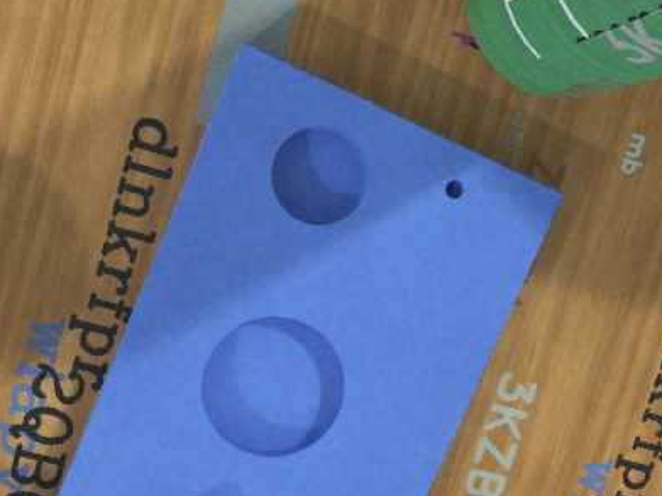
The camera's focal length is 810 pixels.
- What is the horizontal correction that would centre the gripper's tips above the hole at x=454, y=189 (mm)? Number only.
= 83
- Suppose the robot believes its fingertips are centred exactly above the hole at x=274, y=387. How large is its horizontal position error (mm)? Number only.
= 18
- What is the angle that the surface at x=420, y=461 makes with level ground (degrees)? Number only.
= 0
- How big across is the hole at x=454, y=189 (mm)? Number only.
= 5
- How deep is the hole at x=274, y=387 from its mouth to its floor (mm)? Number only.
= 6
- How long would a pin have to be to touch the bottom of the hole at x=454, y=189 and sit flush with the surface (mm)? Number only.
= 8
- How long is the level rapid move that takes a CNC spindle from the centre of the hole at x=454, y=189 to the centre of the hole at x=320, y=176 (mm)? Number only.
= 34
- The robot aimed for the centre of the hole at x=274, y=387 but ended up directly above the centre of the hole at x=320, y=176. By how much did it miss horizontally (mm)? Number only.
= 53
